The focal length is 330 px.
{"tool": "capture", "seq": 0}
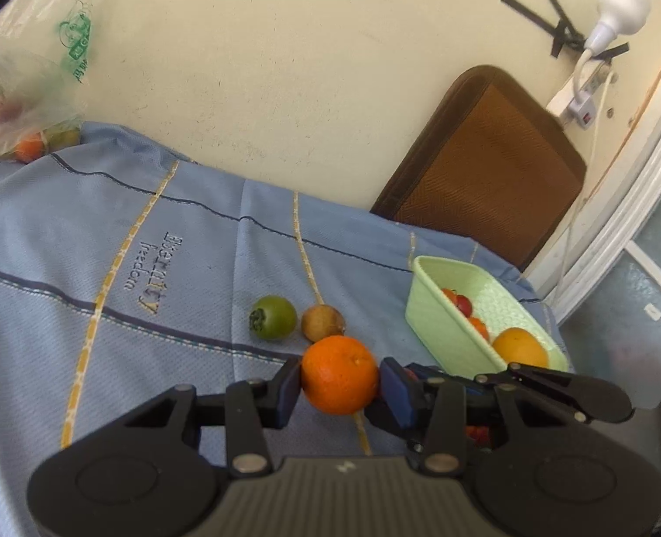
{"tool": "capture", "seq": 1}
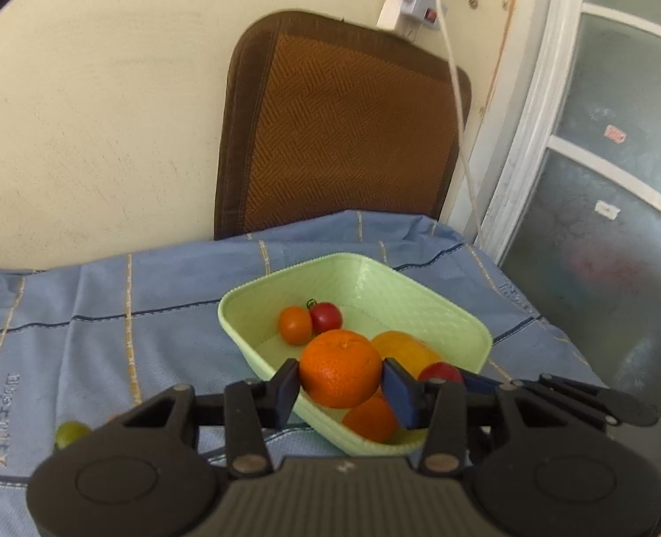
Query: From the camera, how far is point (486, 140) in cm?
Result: roughly 49.8 cm
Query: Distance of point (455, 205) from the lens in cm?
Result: roughly 57.1 cm
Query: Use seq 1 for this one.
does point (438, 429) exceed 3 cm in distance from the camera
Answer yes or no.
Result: yes
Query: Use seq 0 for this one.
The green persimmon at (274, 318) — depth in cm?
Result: roughly 18.7 cm
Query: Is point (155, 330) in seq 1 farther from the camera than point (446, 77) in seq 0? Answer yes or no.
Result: no
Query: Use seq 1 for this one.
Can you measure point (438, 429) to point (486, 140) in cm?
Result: roughly 56.5 cm
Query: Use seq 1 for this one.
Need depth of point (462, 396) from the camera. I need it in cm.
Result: roughly 8.8 cm
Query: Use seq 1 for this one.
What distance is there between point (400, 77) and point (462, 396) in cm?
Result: roughly 39.5 cm
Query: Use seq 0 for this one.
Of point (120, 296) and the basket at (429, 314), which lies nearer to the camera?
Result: point (120, 296)
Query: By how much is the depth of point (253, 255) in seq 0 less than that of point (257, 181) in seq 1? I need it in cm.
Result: 9.3 cm
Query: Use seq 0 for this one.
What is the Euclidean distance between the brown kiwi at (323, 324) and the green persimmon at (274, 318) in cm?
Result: roughly 3.4 cm
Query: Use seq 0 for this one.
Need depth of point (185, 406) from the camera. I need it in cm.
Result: roughly 7.9 cm
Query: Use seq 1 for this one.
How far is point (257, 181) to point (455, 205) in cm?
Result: roughly 38.3 cm
